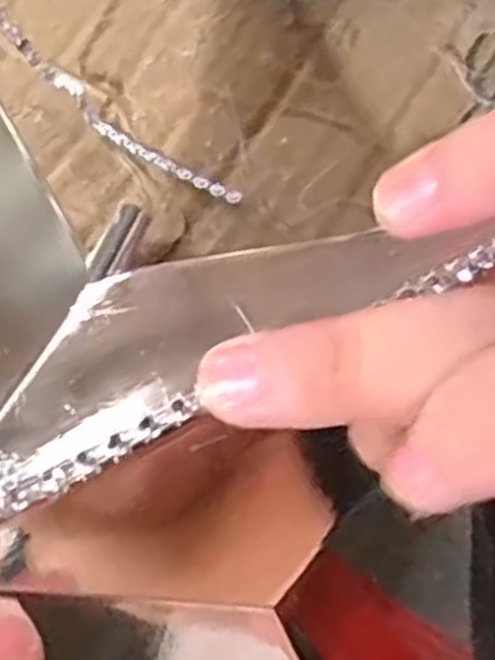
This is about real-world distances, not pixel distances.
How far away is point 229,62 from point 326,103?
3.3 cm

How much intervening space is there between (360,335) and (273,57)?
15.5 cm

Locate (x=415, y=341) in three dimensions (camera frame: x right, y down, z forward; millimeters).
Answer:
(23, 1, 116)

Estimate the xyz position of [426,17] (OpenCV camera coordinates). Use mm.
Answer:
(57, -100, 256)

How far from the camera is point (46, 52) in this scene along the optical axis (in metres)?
0.25

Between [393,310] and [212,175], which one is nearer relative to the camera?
[393,310]

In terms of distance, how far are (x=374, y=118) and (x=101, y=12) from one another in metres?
0.09

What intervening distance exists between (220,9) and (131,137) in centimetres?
5.2

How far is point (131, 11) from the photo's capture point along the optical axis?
0.25 meters

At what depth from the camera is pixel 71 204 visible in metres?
0.23

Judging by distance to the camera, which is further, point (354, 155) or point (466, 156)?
point (354, 155)

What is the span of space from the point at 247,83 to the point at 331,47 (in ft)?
0.10

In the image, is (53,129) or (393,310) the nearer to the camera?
(393,310)

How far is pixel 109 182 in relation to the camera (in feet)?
0.77

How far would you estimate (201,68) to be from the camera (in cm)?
24.8

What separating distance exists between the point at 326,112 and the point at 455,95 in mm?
40

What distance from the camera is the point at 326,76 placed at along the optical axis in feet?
0.81

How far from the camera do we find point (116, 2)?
0.827 ft

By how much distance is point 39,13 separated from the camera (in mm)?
249

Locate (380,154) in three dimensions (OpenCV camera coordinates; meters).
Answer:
(0.039, -0.053, 0.241)

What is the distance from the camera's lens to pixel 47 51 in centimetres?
24.7
